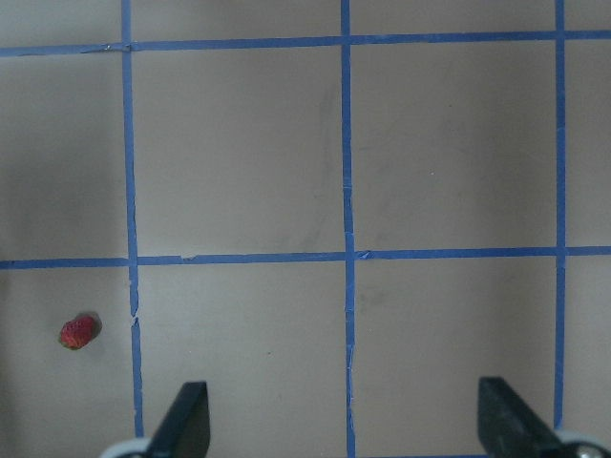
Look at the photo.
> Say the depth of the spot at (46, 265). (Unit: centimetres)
Its depth is about 49.6 centimetres.
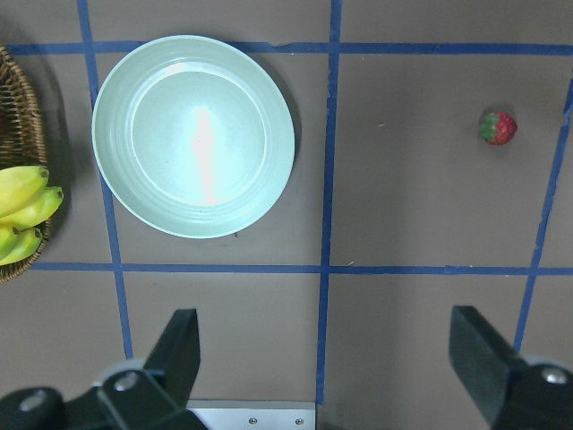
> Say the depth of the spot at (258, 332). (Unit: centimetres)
Its depth is about 50.7 centimetres.
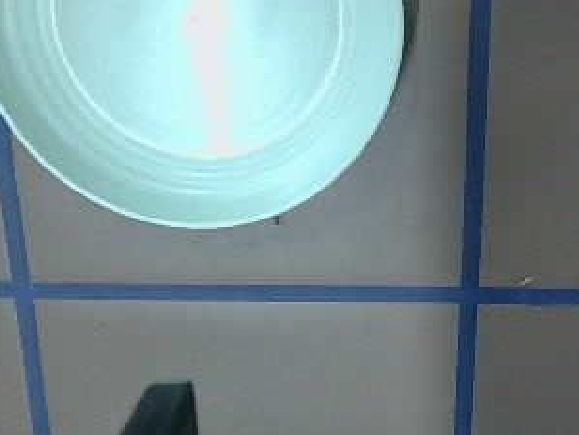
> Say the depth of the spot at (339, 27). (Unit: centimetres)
Its depth is about 41.9 centimetres.
